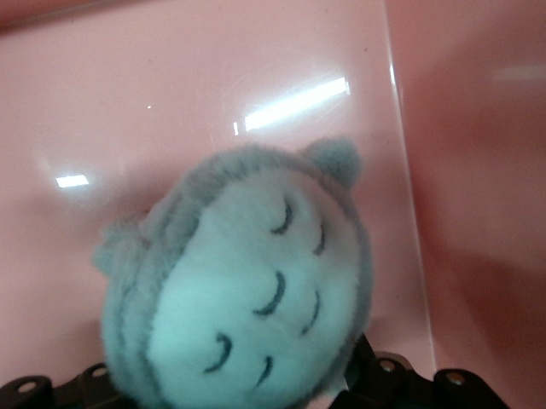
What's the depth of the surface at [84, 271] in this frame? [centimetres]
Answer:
15.4 cm
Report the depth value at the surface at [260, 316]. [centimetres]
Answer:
9.1 cm
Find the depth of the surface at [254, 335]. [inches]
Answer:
3.6 in
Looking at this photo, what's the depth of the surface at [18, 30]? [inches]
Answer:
5.3 in
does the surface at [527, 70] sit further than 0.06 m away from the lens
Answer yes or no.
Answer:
Yes
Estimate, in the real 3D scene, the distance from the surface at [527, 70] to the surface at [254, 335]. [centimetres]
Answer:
9.3 cm
